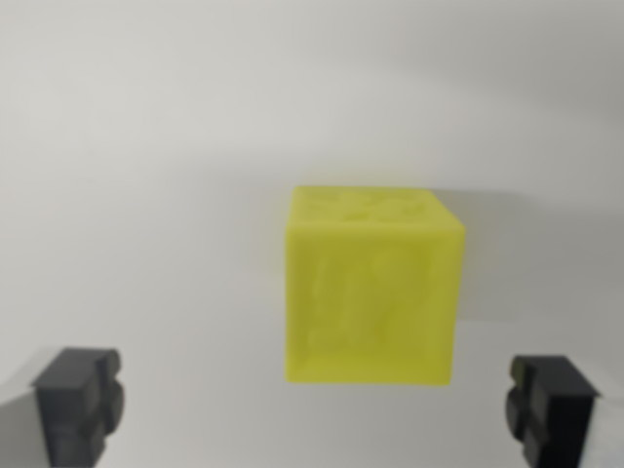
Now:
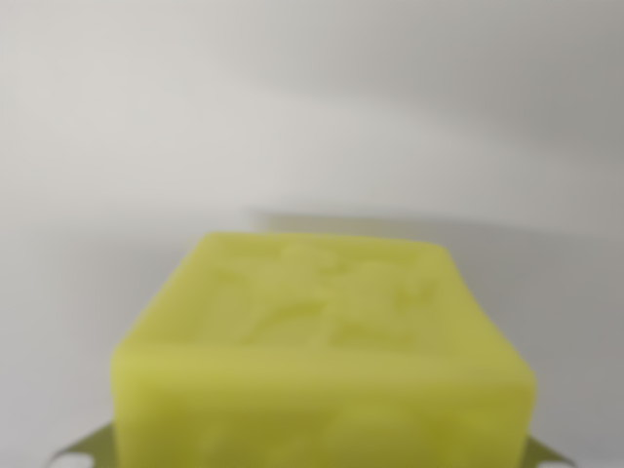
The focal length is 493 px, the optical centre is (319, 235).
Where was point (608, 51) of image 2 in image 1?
[539, 72]
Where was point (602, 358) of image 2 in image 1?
[549, 275]
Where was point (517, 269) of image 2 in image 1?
[488, 215]
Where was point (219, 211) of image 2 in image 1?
[293, 183]
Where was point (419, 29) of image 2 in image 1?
[419, 63]
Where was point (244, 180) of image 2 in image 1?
[309, 162]
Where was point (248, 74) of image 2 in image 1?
[312, 95]
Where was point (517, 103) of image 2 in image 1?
[483, 107]
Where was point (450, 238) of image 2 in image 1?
[444, 196]
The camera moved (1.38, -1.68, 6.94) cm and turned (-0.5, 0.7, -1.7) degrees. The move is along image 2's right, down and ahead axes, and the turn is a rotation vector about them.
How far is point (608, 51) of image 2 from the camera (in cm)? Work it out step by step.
Same point in image 1: (539, 72)
Lens distortion: small
Corrected for the turn = (539, 72) rotated by (0.5, -0.7, 1.7) degrees = (537, 75)
Disparity in x = 537 − 608 = -71 px
Pixels from centre = 537 − 319 = 218 px
Depth = (focal length × move right − pixels from centre × move ahead) / disparity = (493 × 1.38 − 218 × 6.94) / (-71) = (680.34 − 1512.92) / (-71) = -832.58 / (-71) = 11.7 cm
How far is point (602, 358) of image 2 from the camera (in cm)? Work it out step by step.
Same point in image 1: (549, 275)
Lens distortion: small
Corrected for the turn = (549, 275) rotated by (0.5, -0.7, 1.7) degrees = (540, 277)
Disparity in y = 277 − 358 = -81 px
Pixels from centre = 277 − 235 = 42 px
Depth = (focal length × move down − pixels from centre × move ahead) / disparity = (493 × (-1.68) − 42 × 6.94) / (-81) = (-828.24 − 291.48) / (-81) = -1119.72 / (-81) = 13.8 cm
